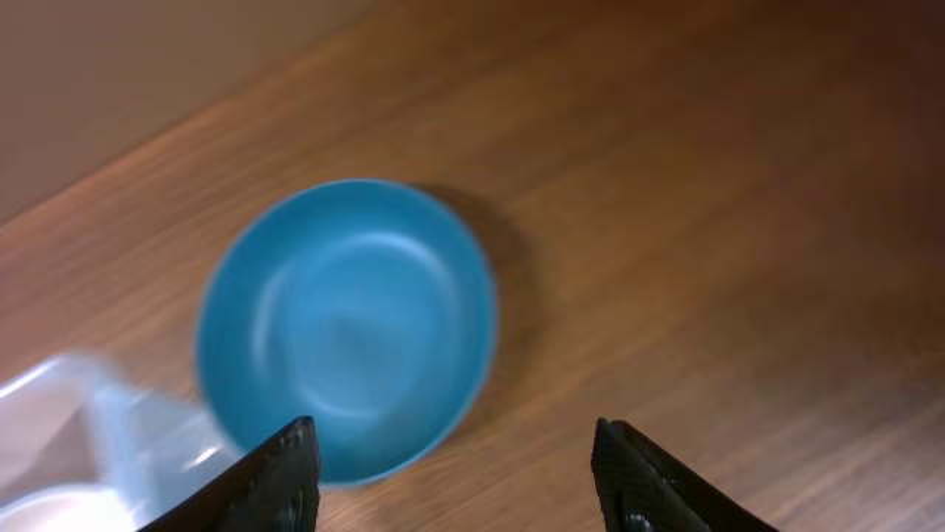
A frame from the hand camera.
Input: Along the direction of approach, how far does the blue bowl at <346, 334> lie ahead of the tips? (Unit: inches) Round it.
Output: Around 9 inches forward.
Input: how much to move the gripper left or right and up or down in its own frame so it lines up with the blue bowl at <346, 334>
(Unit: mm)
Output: You'd move 91 millimetres to the left and 122 millimetres down.
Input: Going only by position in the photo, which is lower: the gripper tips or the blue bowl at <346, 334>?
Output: The gripper tips are lower in the photo.
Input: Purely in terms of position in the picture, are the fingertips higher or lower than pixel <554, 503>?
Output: The fingertips are higher in the picture.
